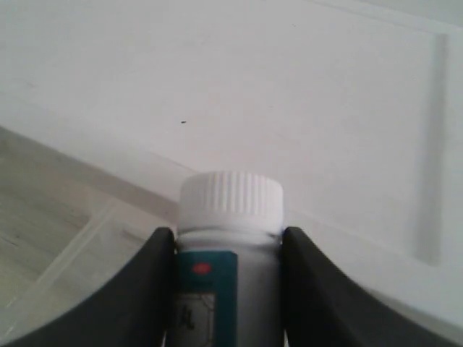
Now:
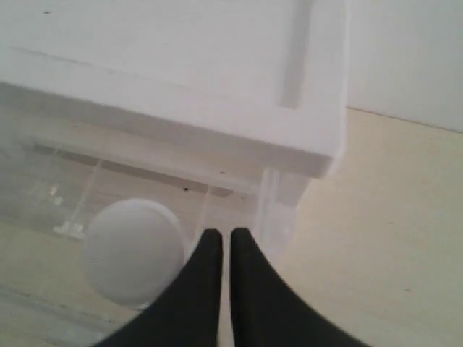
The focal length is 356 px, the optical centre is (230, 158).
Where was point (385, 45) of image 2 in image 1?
out of view
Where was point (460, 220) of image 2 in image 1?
out of view
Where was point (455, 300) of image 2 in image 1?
out of view
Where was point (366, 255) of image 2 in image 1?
out of view
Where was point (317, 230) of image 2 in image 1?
out of view
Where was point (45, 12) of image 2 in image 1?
[182, 122]
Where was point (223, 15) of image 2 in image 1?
[343, 147]
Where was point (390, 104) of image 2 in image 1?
out of view
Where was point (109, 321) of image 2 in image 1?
out of view
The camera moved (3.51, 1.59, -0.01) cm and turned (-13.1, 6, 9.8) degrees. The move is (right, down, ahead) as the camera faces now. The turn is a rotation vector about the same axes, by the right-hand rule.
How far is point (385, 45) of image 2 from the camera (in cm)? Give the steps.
Same point in image 1: out of view, so can't triangulate
Depth by eye ≈ 36.3 cm
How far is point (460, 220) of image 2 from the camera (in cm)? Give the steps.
Same point in image 1: out of view, so can't triangulate
Depth by eye ≈ 38.0 cm
